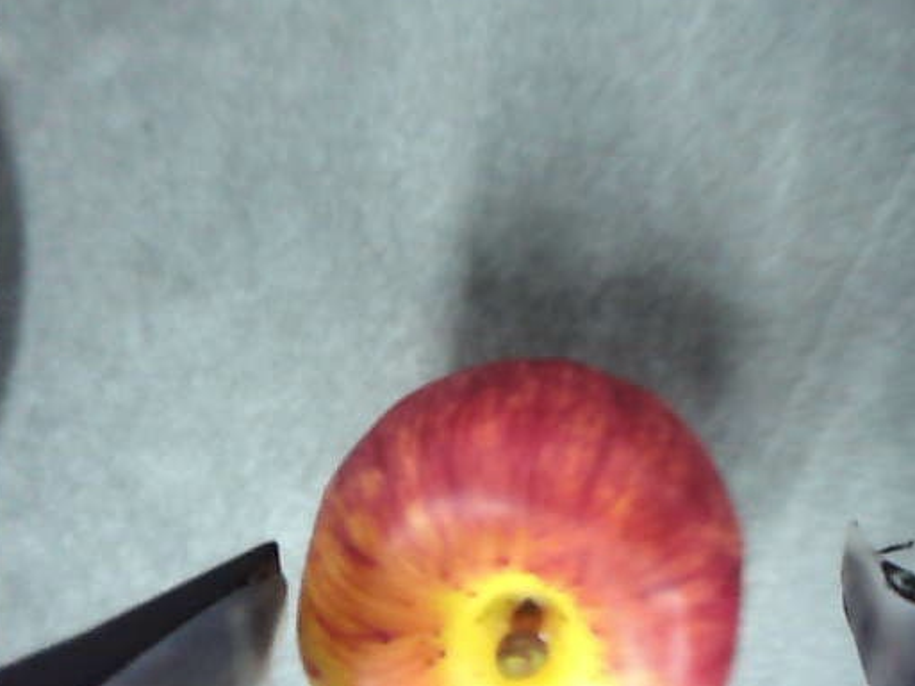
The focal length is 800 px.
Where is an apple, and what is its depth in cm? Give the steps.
Pixel: (519, 592)
Edges: (309, 556), (737, 610)
Apparent size = √((737 - 309)² + (610 - 556)²) = 431 px
Physical size ≈ 6.3 cm
Distance from the camera = focal length × physical size / apparent size = 800 × 6.3 / 431 = 11.7 cm
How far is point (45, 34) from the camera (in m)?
0.17
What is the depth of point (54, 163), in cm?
17.8
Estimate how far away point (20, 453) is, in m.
0.19
